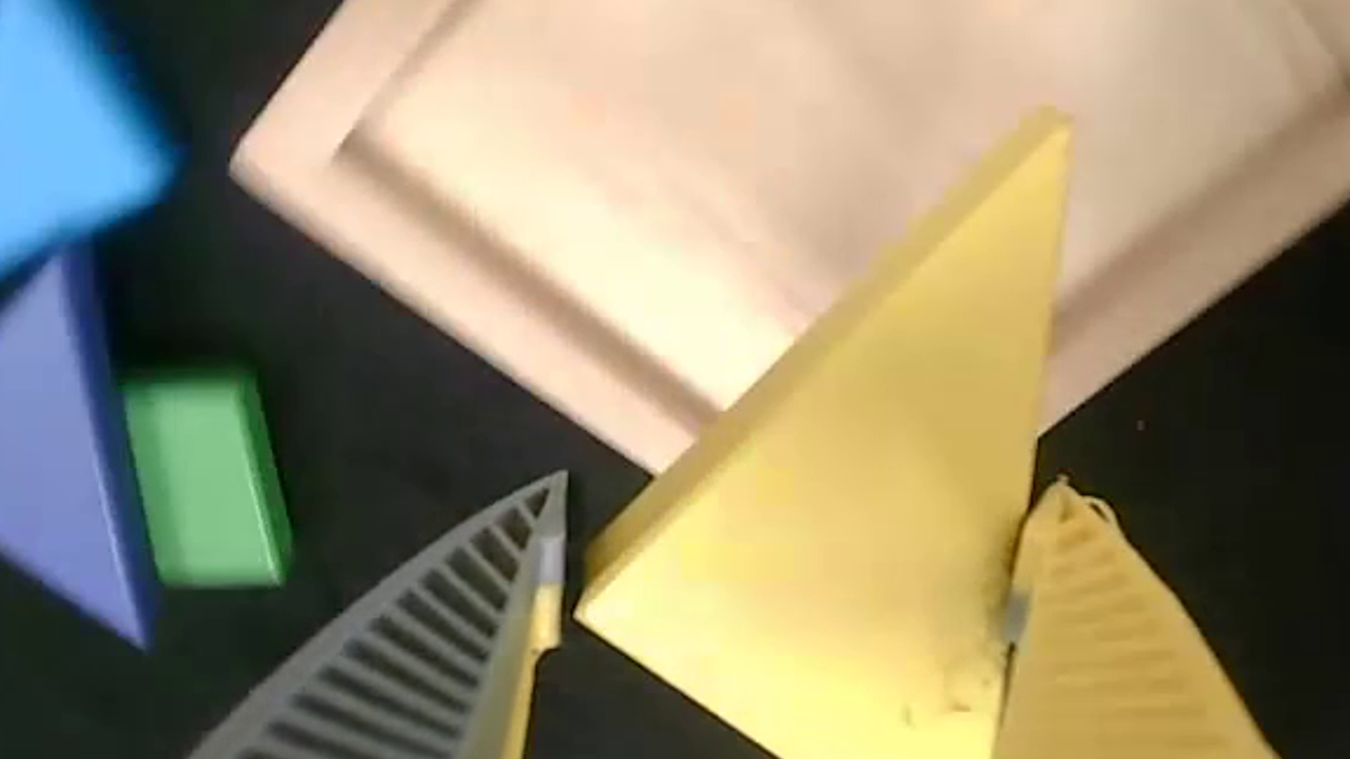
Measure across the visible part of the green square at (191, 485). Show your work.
Actual span ~ 2.0 cm
Edges: (141, 496), (274, 468)
Span in pixels = sqrt((274 - 141)**2 + (496 - 468)**2) = 136 px
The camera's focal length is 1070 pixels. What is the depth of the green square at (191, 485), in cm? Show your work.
Depth = focal length * actual span / span in pixels = 1070 * 2.0 / 136 = 15.7 cm
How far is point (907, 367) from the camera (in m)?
0.11
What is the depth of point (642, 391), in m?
0.17
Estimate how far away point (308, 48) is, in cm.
14.3
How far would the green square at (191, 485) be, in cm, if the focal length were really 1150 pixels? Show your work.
Depth = focal length * actual span / span in pixels = 1150 * 2.0 / 136 = 16.9 cm
